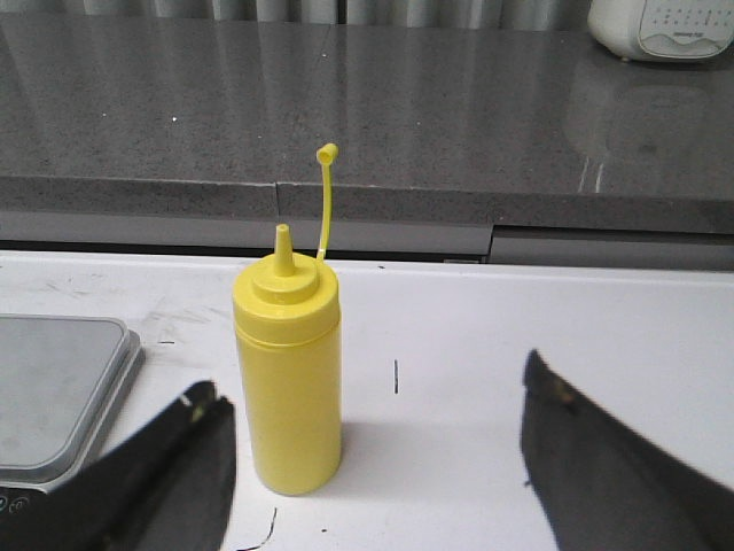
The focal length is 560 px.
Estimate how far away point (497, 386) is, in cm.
47.7
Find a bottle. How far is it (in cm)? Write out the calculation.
Pixel: (287, 293)
Edge pixels: (235, 320), (340, 318)
Size in the image = √((340 − 235)² + (320 − 318)²) = 105 px
Actual size ≈ 5.8 cm
Distance = focal length × actual size ÷ size in the image = 560 × 5.8 ÷ 105 = 30.9 cm
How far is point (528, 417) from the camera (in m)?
0.108
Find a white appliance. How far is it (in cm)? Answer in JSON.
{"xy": [640, 29], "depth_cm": 82.4}
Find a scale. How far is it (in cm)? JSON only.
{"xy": [67, 367], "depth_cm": 43.3}
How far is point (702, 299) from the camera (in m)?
0.575
